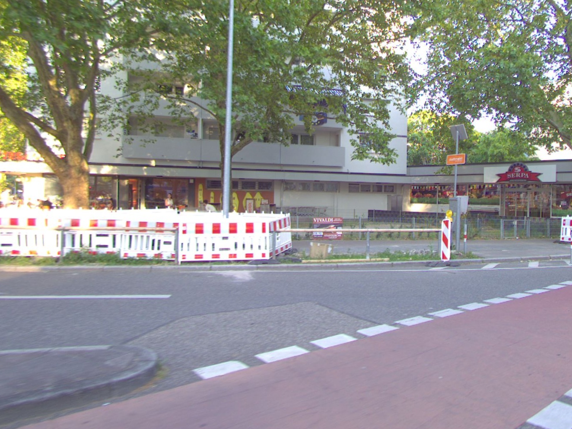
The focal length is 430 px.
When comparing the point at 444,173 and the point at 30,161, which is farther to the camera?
the point at 444,173

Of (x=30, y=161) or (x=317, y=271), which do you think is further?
(x=30, y=161)

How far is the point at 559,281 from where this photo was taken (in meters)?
8.22

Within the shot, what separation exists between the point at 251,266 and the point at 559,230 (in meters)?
17.9

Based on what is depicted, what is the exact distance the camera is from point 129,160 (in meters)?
28.5

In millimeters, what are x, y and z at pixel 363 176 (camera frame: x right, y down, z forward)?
(5566, -2577, 30215)

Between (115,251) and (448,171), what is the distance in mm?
21662

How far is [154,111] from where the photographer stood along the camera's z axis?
28337 mm

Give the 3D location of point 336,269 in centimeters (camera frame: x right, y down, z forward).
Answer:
(117, 122, 976)

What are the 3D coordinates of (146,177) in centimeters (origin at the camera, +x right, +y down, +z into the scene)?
(-958, -245, 3038)

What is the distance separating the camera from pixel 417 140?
64.2 m

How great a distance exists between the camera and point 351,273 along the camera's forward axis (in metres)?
9.25

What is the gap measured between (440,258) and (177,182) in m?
27.4

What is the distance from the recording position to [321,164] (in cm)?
3144

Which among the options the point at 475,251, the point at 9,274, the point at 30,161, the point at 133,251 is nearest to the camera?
the point at 9,274

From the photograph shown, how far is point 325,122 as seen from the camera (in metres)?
30.9

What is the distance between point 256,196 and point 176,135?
6918 millimetres

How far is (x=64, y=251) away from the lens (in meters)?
10.6

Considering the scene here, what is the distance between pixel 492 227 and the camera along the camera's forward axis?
2231 centimetres

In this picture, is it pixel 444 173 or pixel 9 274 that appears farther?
pixel 444 173

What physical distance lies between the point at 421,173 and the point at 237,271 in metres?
23.8

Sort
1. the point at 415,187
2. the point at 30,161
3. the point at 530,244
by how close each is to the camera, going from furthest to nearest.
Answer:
1. the point at 415,187
2. the point at 30,161
3. the point at 530,244

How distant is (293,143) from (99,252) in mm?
21251
